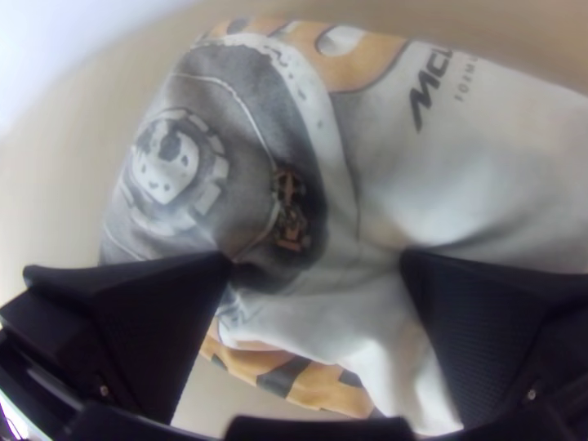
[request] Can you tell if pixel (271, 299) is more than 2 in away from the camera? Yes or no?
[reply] Yes
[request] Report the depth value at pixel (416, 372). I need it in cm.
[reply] It's 8.0 cm away.
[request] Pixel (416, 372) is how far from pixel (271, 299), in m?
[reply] Straight line: 0.056 m.
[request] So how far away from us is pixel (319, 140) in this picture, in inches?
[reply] It's about 3.3 in away.
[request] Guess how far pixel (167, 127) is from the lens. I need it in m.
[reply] About 0.087 m from the camera.
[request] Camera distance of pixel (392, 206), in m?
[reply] 0.083 m or so.
